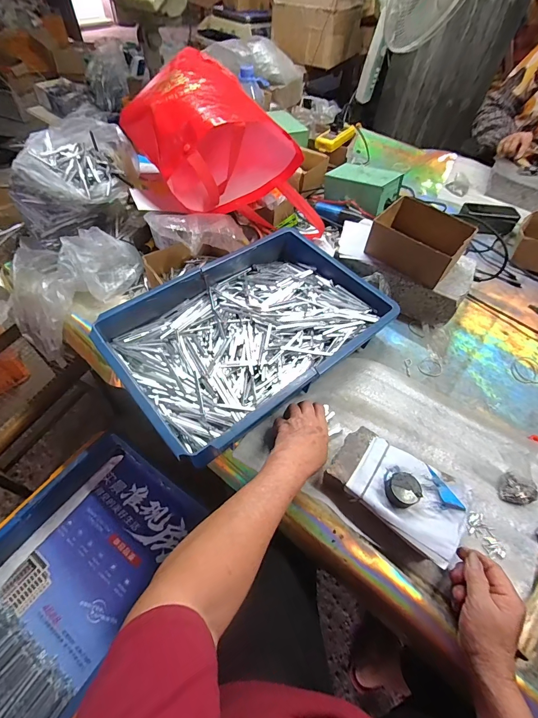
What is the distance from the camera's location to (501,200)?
0.904 m

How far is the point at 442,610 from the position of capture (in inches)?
15.43

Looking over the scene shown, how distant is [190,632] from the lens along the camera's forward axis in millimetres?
240

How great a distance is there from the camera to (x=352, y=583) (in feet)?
1.410

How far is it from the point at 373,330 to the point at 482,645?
400 mm

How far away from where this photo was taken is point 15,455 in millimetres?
902

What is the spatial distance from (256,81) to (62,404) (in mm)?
977

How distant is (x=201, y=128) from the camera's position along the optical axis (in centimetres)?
54.8

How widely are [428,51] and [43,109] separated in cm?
155.8

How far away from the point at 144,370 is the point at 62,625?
0.454 m

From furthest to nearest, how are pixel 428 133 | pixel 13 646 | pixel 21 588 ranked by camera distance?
pixel 428 133 → pixel 21 588 → pixel 13 646

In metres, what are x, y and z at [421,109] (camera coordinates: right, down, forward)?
(0.652, -1.064, 1.446)

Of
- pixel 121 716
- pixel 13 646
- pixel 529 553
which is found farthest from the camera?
pixel 13 646

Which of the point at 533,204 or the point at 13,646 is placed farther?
the point at 533,204

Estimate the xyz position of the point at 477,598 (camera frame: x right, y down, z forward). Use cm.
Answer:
(21.4, 24.5, 34.7)

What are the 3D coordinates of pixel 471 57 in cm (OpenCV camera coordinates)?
(75.6, -112.6, 126.5)

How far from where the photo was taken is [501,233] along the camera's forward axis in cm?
81.3

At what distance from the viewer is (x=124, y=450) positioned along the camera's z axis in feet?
2.347

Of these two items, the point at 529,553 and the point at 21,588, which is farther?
the point at 21,588

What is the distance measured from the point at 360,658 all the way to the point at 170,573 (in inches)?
26.54

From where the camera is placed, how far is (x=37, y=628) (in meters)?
0.551

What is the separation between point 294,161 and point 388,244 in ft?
0.902

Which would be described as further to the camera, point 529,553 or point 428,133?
point 428,133
